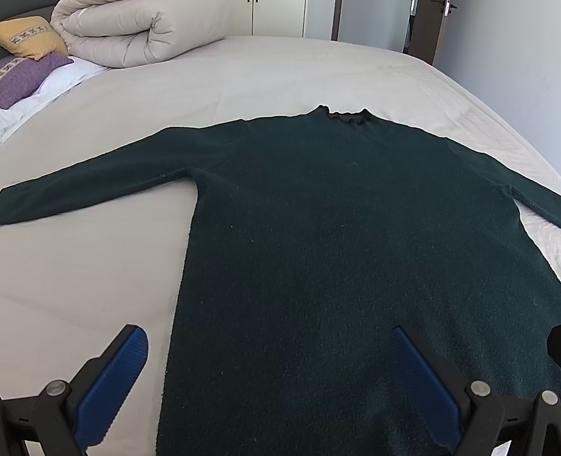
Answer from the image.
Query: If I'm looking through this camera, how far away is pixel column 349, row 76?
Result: ~748 millimetres.
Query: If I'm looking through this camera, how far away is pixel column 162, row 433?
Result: ~143 millimetres.
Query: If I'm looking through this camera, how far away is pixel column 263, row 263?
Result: ~254 millimetres.
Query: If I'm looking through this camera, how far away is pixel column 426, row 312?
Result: ~223 millimetres.
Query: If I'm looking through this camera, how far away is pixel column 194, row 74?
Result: ~697 millimetres.
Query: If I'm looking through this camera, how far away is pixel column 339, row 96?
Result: ~598 millimetres.
